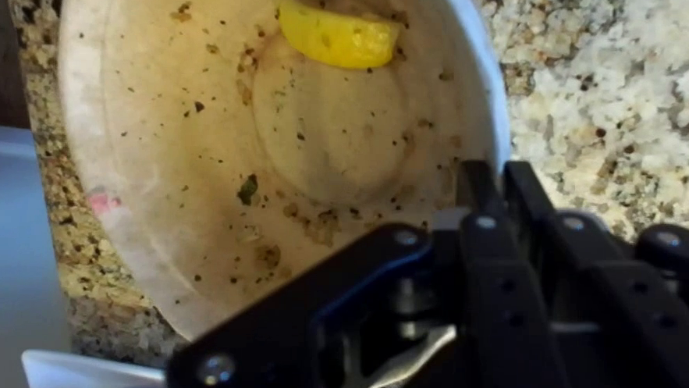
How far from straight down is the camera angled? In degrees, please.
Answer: 30
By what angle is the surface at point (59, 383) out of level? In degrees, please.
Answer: 4
